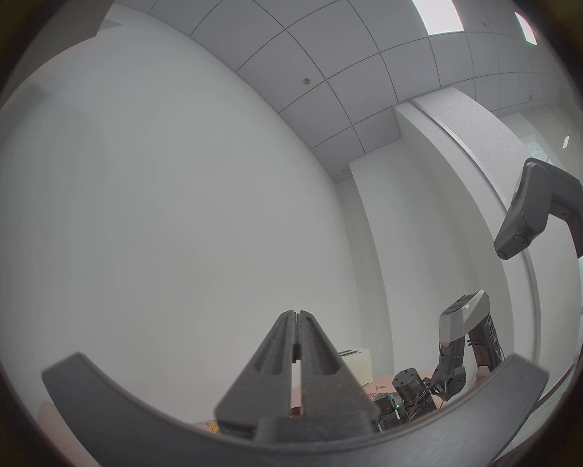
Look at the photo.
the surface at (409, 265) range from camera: 125 cm.
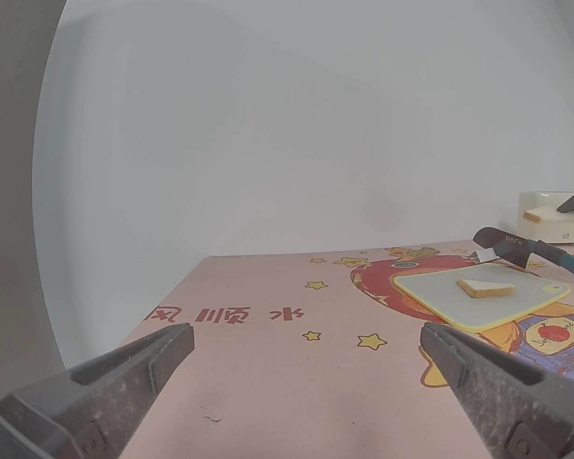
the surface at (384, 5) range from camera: 58 cm.
